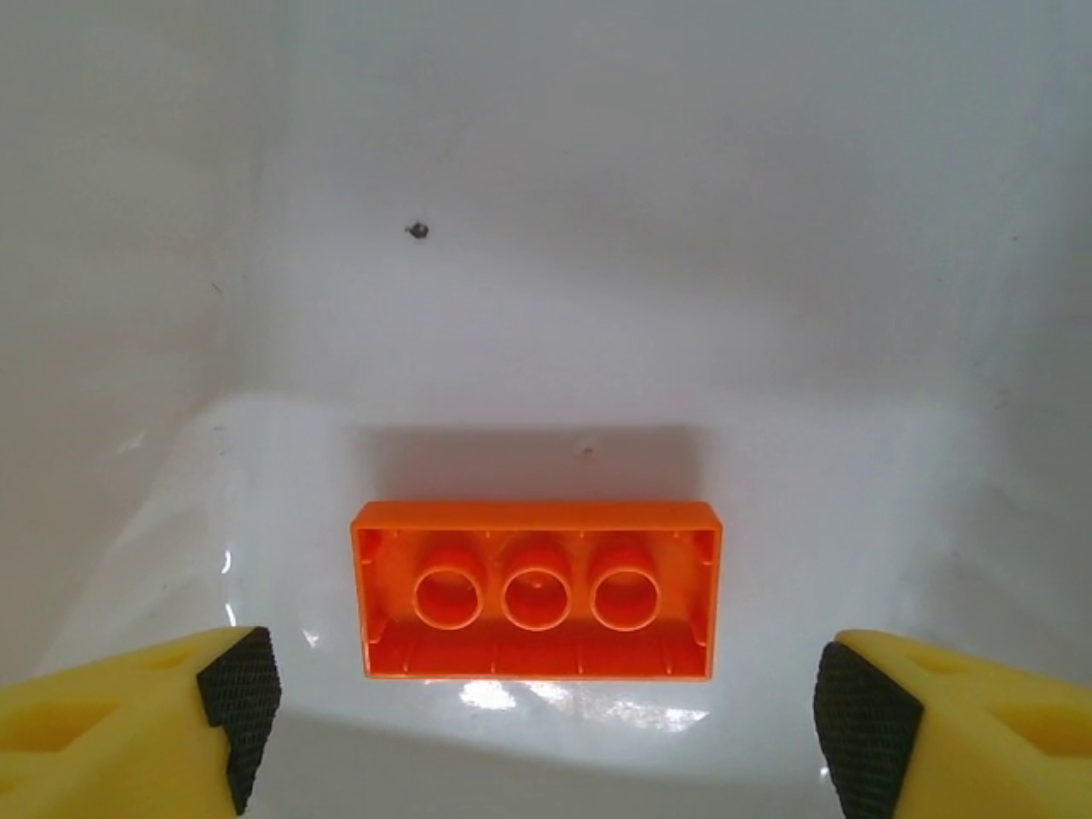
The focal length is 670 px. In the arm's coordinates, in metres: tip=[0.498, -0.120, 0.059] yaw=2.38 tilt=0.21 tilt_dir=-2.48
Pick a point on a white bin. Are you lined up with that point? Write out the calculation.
White bin: at (685, 258)
Spot straight below the gripper: (543, 582)
Gap right in the image: about 0.025 m
Gap up in the image: about 0.053 m
Image right, in the arm's axes = (cos(yaw), sin(yaw)) = (cos(2.38), sin(2.38)) = (-0.724, 0.690)
Image up, in the arm's axes = (-sin(yaw), cos(yaw)) = (-0.690, -0.724)
Move = gap right * image right + gap up * image up = 0.025 * (-0.724, 0.690) + 0.053 * (-0.690, -0.724) = (-0.055, -0.021) m
Goal = tip + move = (0.498, -0.120) + (-0.055, -0.021) = (0.443, -0.141) m
Distance to move = sqrt((-0.055)^2 + (-0.021)^2) = 0.059 m
Lined up (within 0.02 m)? 0.059 >= 0.02, so no
